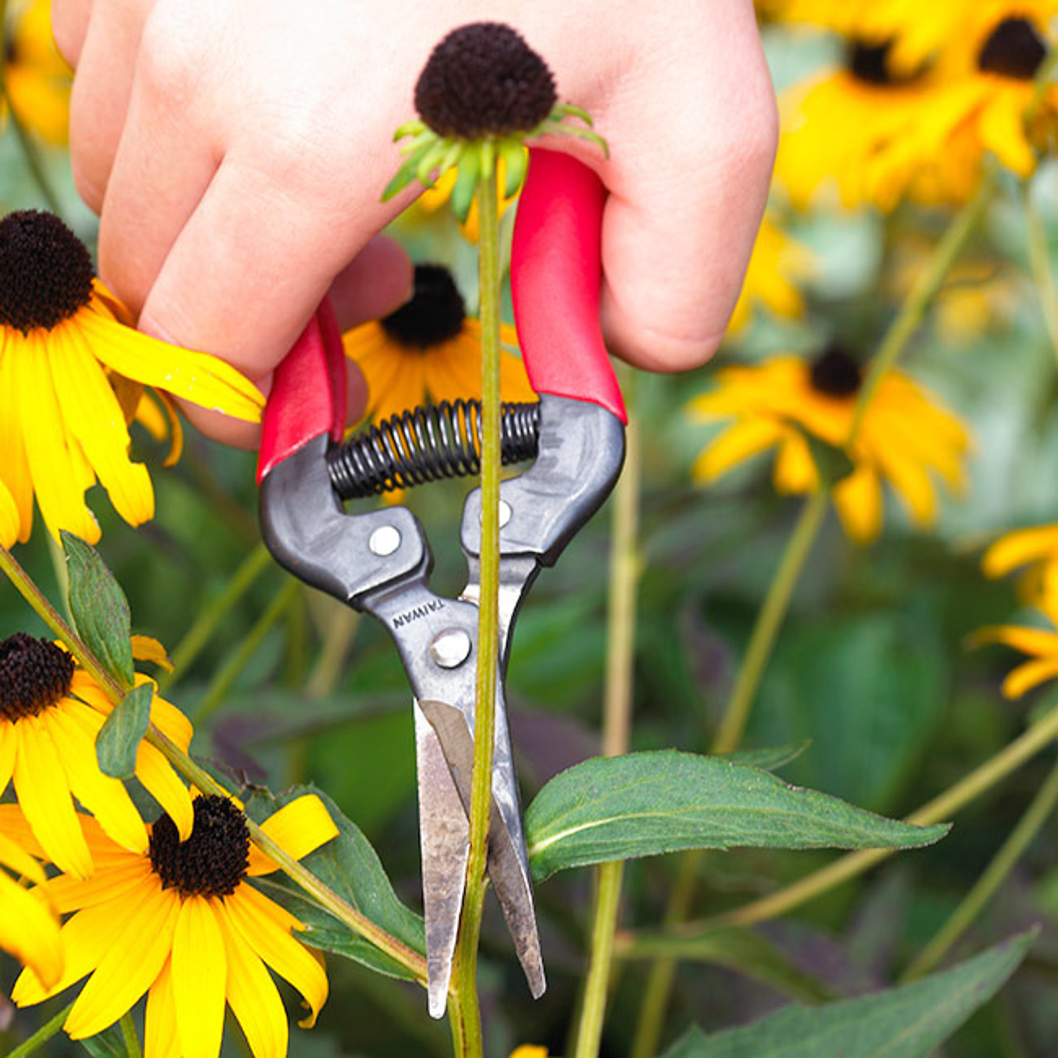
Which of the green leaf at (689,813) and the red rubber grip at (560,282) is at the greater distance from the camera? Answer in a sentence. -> It's the red rubber grip.
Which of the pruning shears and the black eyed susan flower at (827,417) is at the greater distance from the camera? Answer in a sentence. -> It's the black eyed susan flower.
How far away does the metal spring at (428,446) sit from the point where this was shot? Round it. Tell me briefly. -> 33cm from the camera.
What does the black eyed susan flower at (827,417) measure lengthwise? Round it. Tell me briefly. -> around 7cm
